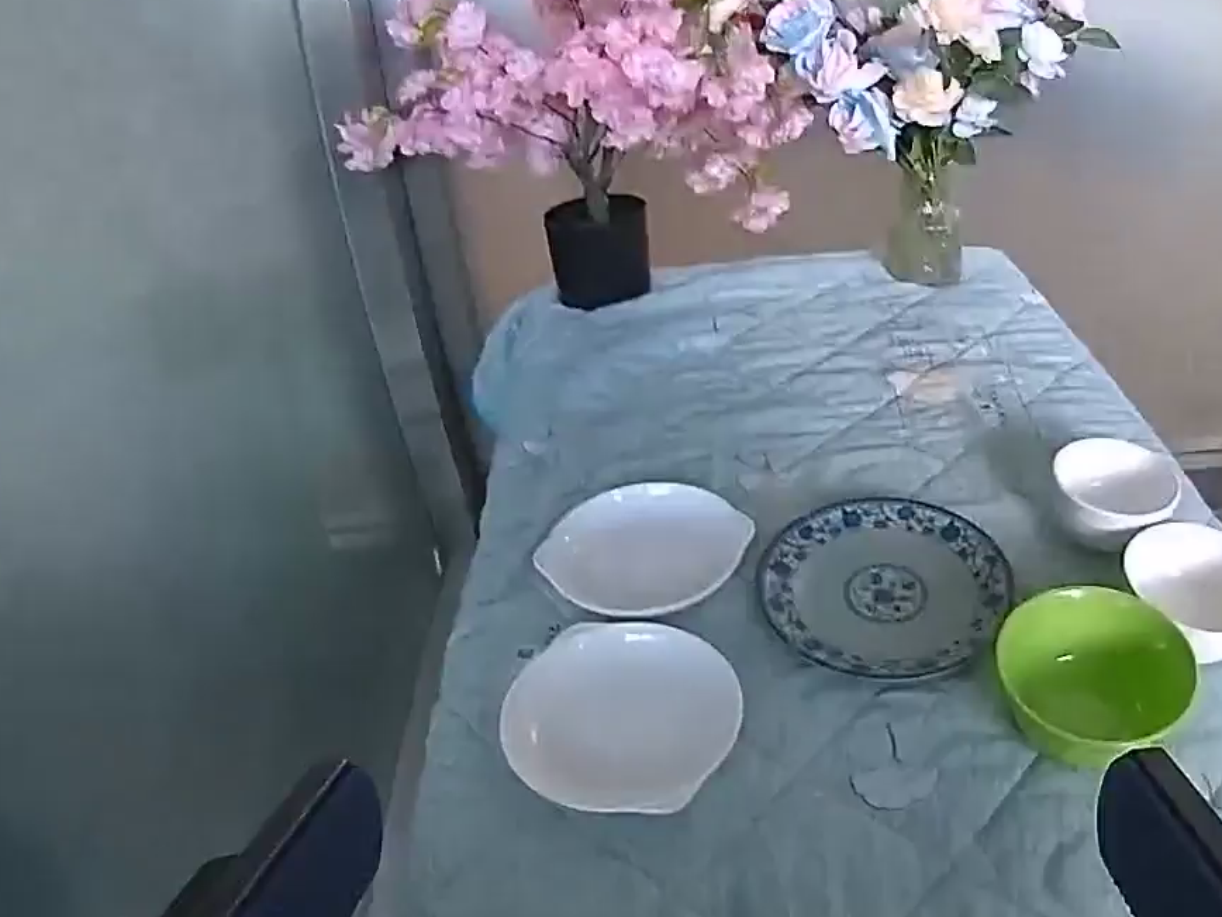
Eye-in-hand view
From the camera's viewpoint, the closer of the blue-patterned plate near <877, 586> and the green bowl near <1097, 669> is the green bowl.
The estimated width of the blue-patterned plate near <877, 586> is 17.3 centimetres.
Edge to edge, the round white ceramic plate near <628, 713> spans 14.7 centimetres.
